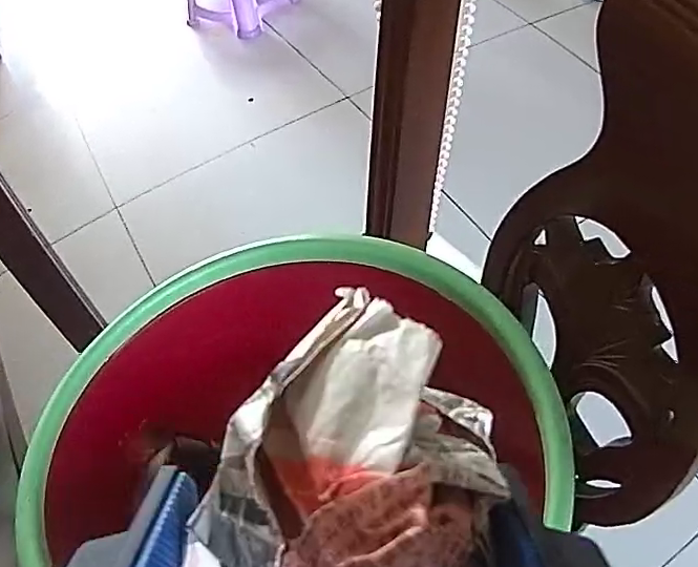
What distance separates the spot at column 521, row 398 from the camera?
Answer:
roughly 11.1 in
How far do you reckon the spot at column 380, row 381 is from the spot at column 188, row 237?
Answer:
roughly 47.9 in
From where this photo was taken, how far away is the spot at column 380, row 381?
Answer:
roughly 4.4 in
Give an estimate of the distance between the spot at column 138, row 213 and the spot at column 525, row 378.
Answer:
roughly 46.9 in
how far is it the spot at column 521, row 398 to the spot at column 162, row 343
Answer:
roughly 7.3 in
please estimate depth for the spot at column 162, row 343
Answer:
roughly 13.0 in
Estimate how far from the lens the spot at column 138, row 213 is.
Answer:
roughly 52.2 in
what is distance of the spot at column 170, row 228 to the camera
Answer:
roughly 50.9 in
